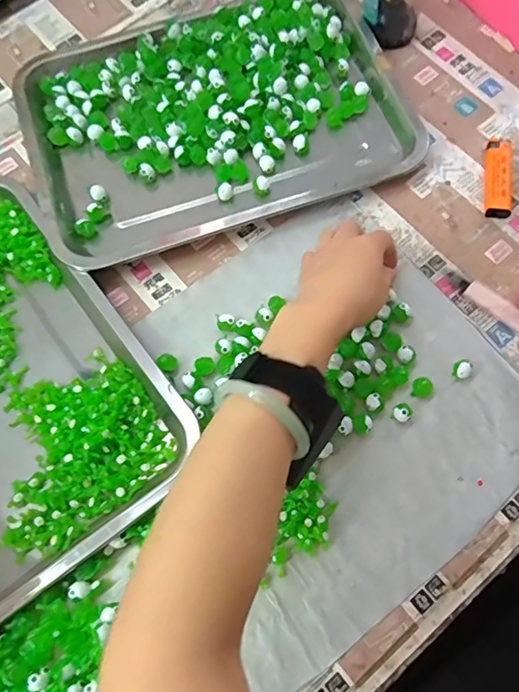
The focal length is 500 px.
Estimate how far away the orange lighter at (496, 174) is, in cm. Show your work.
Endpoints: (498, 139), (498, 219)
Actual size ≈ 7.3 cm
Apparent size = 219 − 139 = 80 px
Depth = focal length × actual size / apparent size = 500 × 7.3 / 80 = 45.6 cm
